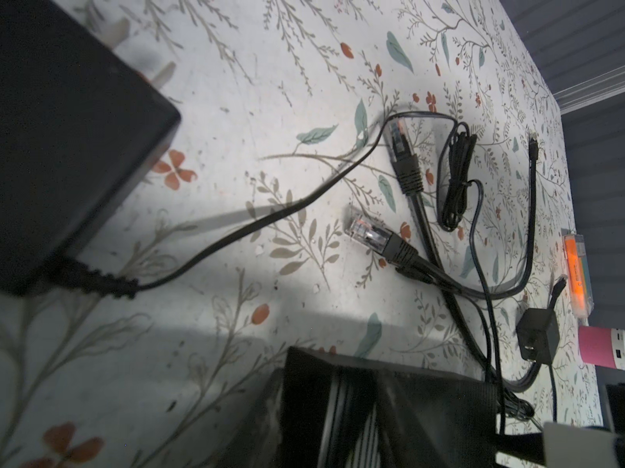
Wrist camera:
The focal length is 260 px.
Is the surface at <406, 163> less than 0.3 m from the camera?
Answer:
Yep
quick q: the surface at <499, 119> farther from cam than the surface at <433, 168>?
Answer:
Yep
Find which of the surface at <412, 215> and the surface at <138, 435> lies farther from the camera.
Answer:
The surface at <412, 215>
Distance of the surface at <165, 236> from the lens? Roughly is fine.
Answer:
0.09 m
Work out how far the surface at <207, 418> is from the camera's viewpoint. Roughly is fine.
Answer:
0.09 m
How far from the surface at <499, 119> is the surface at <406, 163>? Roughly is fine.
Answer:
0.24 m
